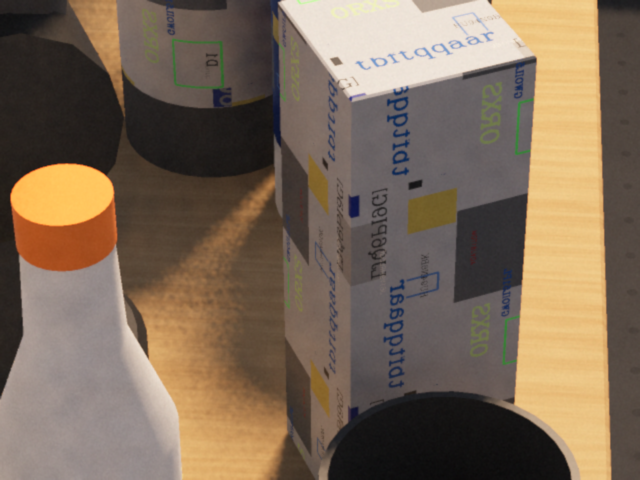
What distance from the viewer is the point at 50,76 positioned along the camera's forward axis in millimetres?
769

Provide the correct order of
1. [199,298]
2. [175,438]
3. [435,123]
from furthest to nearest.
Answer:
[199,298]
[435,123]
[175,438]

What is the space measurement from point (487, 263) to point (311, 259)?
0.066 metres

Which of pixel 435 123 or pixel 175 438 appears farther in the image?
pixel 435 123

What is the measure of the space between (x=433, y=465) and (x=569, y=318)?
18.6 centimetres

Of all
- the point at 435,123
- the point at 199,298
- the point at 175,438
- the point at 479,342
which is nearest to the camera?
the point at 175,438

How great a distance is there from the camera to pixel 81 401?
2.199 ft

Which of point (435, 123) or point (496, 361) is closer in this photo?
point (435, 123)

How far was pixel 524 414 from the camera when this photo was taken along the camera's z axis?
76.3cm

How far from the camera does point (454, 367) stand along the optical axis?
819 millimetres

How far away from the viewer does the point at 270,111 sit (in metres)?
1.029

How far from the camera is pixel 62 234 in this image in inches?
25.05

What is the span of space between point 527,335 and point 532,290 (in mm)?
31

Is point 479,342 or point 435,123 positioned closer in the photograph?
point 435,123

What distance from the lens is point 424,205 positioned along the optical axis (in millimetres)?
766

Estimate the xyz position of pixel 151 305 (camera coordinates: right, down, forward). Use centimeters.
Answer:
(-7.4, 2.9, 96.6)

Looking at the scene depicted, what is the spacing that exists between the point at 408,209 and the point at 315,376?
0.107 m

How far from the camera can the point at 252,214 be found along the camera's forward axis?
1018 millimetres

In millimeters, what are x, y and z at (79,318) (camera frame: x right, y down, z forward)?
(-72, 23, 656)

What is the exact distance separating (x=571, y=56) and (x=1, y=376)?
391 millimetres

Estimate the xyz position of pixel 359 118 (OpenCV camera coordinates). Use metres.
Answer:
(0.013, -0.040, 0.732)

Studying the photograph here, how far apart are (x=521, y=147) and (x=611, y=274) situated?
1.187 m

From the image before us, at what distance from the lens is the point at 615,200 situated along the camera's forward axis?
6.638 ft
